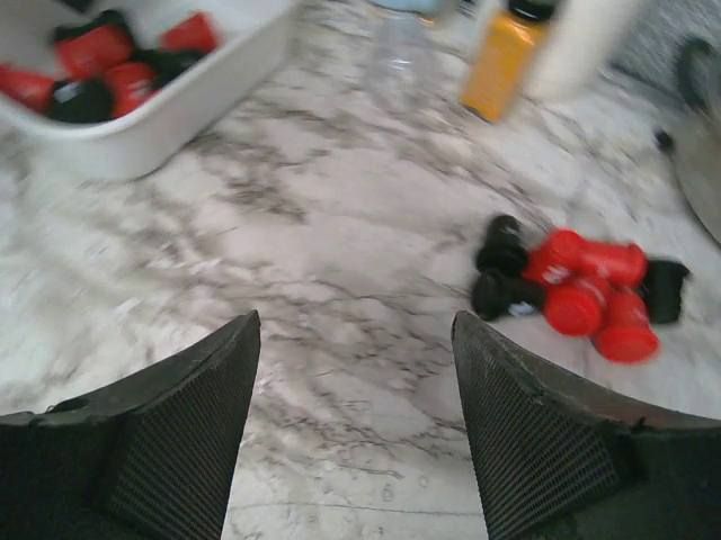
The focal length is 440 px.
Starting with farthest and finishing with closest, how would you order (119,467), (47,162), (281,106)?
(281,106) → (47,162) → (119,467)

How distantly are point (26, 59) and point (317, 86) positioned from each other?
0.749 ft

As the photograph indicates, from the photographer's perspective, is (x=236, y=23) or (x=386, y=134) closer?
(x=386, y=134)

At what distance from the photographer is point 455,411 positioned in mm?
276

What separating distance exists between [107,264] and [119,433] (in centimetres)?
27.0

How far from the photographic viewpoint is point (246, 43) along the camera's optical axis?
0.323 metres

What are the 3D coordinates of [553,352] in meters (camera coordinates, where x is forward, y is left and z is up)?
(0.301, -0.131, -0.055)

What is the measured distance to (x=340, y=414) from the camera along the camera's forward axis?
0.267m

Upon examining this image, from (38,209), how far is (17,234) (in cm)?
2.2

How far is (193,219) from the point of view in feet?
1.039

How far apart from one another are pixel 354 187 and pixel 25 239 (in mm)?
231

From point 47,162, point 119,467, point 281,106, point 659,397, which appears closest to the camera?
point 119,467

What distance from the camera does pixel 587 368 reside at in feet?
0.981

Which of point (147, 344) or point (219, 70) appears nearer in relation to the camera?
point (147, 344)

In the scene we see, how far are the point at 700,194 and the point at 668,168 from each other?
6.0 centimetres

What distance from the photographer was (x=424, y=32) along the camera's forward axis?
16.04 inches

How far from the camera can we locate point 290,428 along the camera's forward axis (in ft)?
0.853

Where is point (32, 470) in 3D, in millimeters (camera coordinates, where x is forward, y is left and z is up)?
(49, 37, -22)

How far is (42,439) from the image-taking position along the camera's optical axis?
0.046 meters

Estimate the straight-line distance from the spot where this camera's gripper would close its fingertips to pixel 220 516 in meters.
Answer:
0.066

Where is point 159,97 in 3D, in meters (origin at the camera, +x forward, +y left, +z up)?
(0.279, 0.130, 0.112)

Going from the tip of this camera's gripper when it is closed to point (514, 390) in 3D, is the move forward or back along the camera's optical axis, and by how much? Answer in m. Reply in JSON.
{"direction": "back", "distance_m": 0.059}

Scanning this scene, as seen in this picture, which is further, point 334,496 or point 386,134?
point 386,134

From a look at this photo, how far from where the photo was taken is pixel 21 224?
0.982ft

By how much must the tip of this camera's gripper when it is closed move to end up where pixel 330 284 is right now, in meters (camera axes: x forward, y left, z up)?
(0.157, 0.017, 0.010)

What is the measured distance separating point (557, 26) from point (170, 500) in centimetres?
40.0

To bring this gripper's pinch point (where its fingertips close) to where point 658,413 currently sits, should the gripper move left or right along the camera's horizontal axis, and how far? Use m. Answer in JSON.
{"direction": "right", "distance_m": 0.052}
